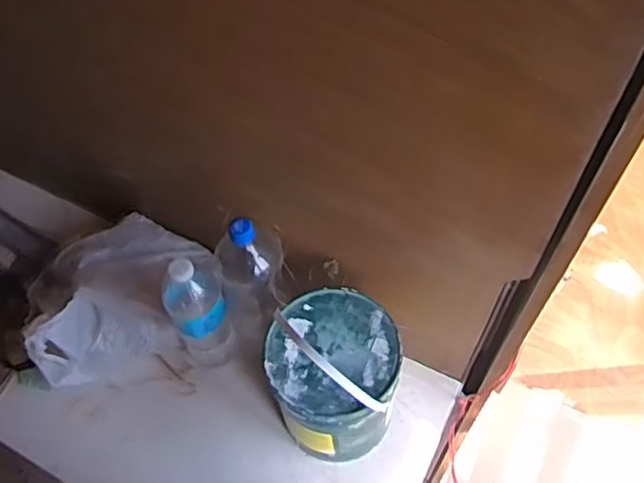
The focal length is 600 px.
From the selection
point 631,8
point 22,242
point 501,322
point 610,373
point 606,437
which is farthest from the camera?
point 606,437

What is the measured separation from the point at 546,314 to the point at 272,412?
721 mm

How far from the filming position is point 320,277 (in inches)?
32.45

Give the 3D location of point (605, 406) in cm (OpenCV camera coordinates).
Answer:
(73.6, 42.9, 157.2)

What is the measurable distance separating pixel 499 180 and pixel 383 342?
0.885 feet

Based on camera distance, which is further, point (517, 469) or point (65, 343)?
point (517, 469)

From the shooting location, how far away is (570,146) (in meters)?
0.501

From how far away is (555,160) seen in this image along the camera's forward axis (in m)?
0.519

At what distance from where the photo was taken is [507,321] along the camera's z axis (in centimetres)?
74.0

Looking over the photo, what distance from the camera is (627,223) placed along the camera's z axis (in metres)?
1.048

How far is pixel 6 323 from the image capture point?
977mm

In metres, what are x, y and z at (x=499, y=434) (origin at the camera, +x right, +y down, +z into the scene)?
(0.477, 0.516, 1.621)

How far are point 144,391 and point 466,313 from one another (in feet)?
1.634

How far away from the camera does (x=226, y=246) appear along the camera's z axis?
30.43 inches

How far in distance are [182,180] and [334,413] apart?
40.7cm

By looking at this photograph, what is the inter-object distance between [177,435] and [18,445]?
0.226 meters

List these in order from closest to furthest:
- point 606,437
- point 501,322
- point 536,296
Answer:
point 536,296 < point 501,322 < point 606,437

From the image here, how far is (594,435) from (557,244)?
1.214 meters

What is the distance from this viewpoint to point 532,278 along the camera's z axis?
2.134ft

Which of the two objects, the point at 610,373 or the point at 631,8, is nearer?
the point at 631,8

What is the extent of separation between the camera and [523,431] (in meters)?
1.618

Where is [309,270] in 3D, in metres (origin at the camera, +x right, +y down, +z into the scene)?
(-0.017, 0.040, 0.833)
